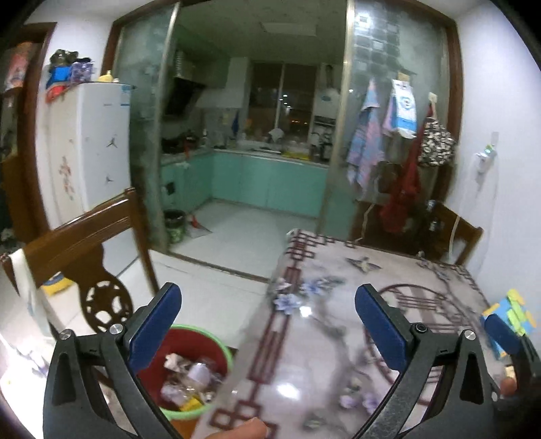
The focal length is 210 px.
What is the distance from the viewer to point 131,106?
1.192 metres

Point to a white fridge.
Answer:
(91, 152)

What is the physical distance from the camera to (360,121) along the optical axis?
3.086ft

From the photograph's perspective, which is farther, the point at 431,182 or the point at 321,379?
the point at 431,182

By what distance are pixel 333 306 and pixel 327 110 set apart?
2855mm

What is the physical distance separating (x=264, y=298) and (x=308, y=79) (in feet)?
10.084

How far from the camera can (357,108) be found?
927mm

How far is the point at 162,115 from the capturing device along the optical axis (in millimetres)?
1233

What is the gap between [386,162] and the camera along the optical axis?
994 mm

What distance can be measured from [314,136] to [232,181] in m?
1.350

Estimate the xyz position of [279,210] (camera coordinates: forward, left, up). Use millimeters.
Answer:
(2792, -168, 151)

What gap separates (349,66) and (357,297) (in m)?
1.222

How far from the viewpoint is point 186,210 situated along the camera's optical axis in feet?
6.945

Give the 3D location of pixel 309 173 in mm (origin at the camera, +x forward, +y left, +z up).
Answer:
(2477, -533, 605)

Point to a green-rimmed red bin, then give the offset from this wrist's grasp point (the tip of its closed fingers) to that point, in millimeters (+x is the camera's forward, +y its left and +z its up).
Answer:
[189, 368], offset (296, 206, -359)

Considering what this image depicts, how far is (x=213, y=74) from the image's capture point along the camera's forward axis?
90.33 inches

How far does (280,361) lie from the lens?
12.42 inches

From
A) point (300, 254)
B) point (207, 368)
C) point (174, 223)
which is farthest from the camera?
point (174, 223)

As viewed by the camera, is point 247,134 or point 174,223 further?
point 247,134

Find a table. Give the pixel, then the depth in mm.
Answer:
(338, 355), 331 mm
